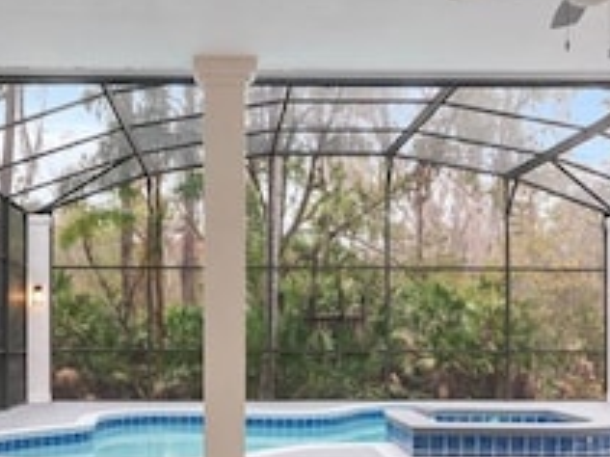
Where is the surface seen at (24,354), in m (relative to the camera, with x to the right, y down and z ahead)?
(-3.84, 1.71, 12.69)

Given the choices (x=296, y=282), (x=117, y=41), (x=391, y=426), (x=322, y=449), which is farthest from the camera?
(x=296, y=282)

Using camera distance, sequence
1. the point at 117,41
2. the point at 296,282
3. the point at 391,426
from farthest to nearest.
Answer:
1. the point at 296,282
2. the point at 391,426
3. the point at 117,41

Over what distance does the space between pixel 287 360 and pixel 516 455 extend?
4786 mm

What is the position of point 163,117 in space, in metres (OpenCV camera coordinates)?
(-1.48, -1.14, 9.93)

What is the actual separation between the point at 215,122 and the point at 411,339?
7956mm

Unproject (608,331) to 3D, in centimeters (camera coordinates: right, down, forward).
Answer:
(425, 148, 1392)

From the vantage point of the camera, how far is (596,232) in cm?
1427

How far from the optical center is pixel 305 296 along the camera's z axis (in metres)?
13.7

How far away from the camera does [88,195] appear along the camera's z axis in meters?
13.2

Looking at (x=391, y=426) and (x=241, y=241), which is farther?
(x=391, y=426)

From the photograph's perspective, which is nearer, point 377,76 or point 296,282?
point 377,76

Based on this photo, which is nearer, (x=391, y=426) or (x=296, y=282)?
(x=391, y=426)

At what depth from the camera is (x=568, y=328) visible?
13941 millimetres

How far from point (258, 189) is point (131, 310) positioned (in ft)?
8.29

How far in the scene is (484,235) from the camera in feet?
48.1

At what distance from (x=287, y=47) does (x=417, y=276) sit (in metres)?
8.06

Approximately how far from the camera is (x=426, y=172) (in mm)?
14581

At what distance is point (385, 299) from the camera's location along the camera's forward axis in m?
13.8

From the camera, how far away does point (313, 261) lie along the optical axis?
13.8 metres

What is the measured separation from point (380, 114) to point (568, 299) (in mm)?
4678

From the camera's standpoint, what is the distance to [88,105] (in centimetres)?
932

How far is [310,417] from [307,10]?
24.3 ft
